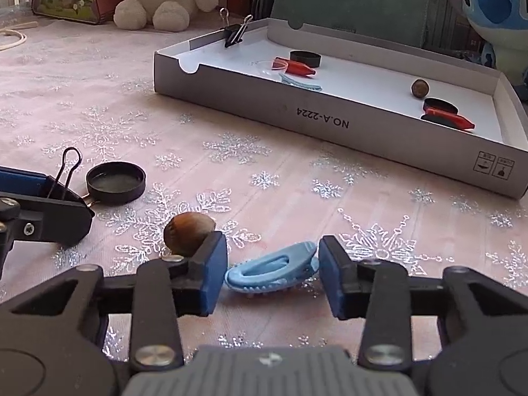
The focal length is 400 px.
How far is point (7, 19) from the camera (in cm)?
55.0
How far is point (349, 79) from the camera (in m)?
0.396
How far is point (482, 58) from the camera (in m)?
0.451
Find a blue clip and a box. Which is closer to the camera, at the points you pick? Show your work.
Blue clip: at (272, 272), depth ≈ 14.6 cm
Box: at (330, 122), depth ≈ 26.7 cm
Comparison: 14.6 < 26.7
Closer to the camera: blue clip
